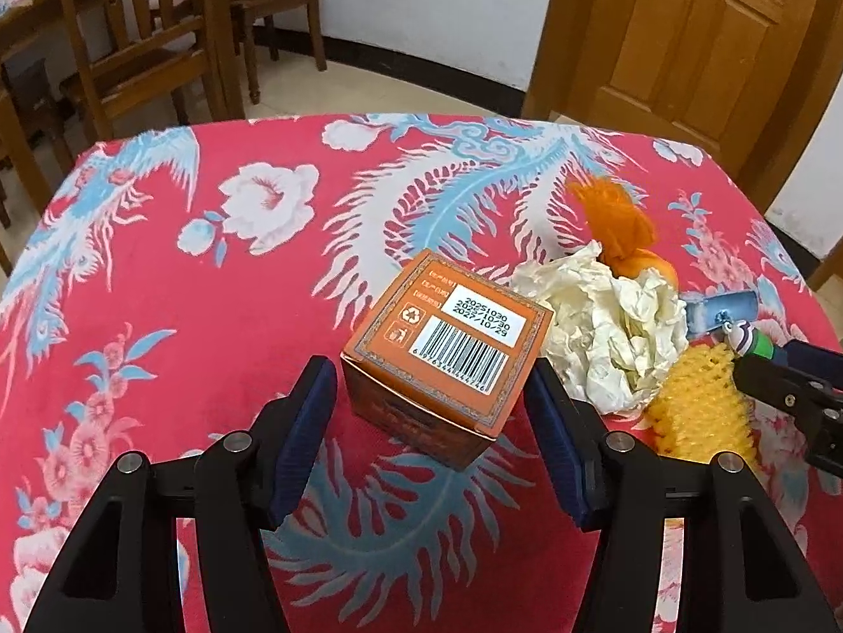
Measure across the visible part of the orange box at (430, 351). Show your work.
Real size ≈ 4.3 cm
Edge pixels: (364, 317), (516, 397)
Size in the image = √((516 − 364)² + (397 − 317)²) = 172 px
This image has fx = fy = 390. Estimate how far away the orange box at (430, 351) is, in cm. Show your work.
Depth = focal length × real size ÷ size in the image = 390 × 4.3 ÷ 172 = 9.8 cm
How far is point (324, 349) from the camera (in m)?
0.147
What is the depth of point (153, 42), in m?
0.614
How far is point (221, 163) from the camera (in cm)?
21.6
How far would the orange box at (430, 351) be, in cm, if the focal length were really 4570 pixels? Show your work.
Depth = focal length × real size ÷ size in the image = 4570 × 4.3 ÷ 172 = 114.2 cm
